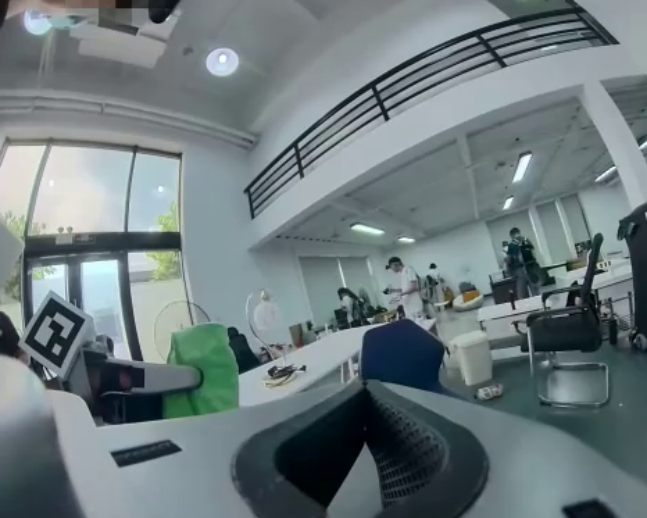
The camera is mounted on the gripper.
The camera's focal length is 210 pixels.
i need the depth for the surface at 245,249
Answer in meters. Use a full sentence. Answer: In this image, the depth of the surface at 245,249 is roughly 4.23 meters.
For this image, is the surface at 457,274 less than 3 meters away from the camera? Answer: No
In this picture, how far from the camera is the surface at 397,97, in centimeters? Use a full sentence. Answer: From the viewpoint of this photo, the surface at 397,97 is 232 centimeters away.
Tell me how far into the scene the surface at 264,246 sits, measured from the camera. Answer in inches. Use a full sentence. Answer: The camera sees the surface at 264,246 at a depth of 180 inches.
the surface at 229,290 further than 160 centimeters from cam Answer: Yes
